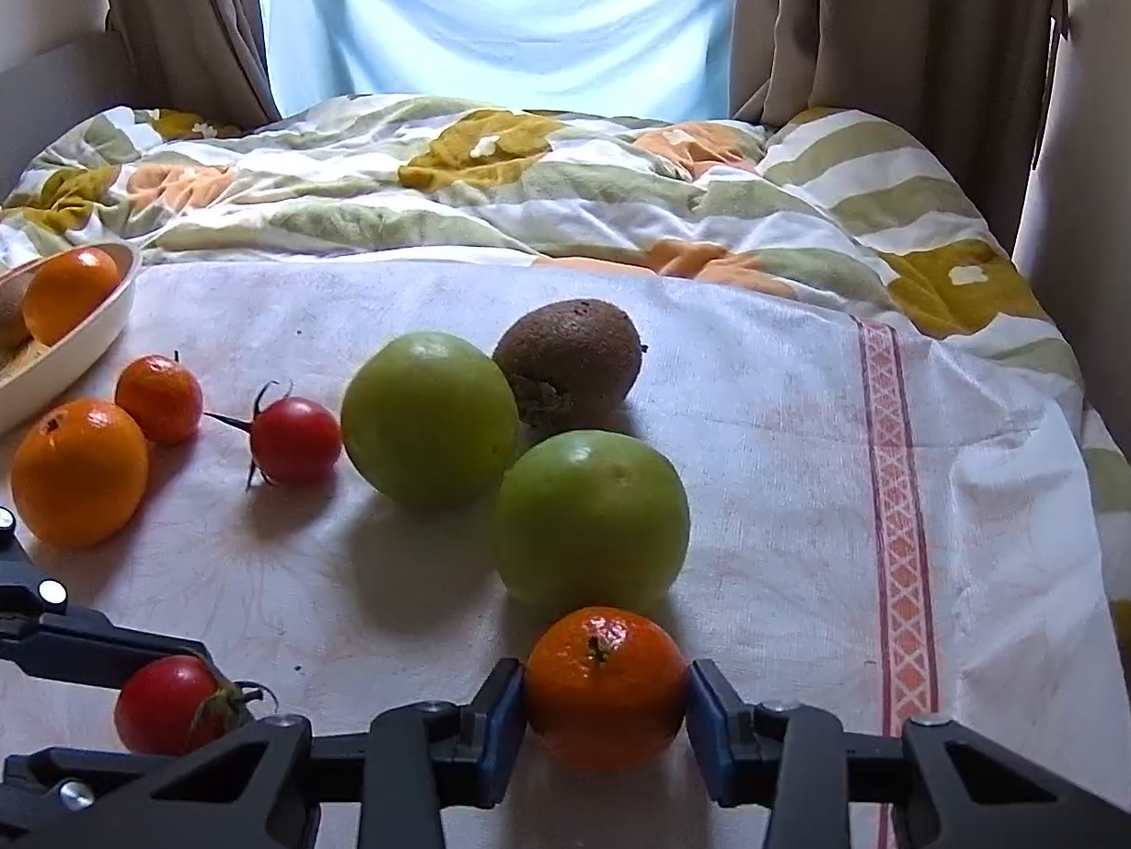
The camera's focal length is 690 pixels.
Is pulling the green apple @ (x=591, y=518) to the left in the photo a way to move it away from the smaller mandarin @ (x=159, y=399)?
no

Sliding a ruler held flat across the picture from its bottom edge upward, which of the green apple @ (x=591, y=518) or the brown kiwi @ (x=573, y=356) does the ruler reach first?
the green apple

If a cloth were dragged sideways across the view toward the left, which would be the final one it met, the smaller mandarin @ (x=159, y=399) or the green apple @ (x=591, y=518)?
the smaller mandarin

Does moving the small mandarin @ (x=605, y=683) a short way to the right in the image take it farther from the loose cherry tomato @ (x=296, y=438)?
yes

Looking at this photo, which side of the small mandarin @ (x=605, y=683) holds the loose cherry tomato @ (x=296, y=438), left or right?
left

